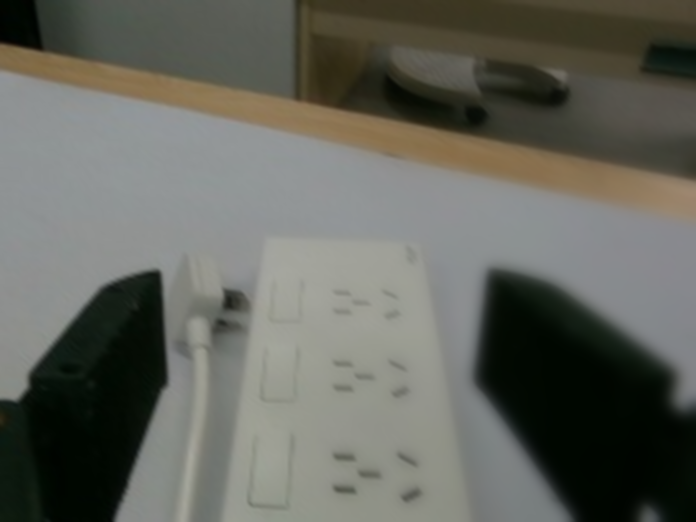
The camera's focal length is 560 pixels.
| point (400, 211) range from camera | 36.7cm. |
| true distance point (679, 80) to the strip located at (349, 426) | 136.4cm. |
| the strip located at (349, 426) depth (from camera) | 21.4cm. |
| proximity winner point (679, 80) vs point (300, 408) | Point (300, 408). |
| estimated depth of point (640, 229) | 36.9cm. |
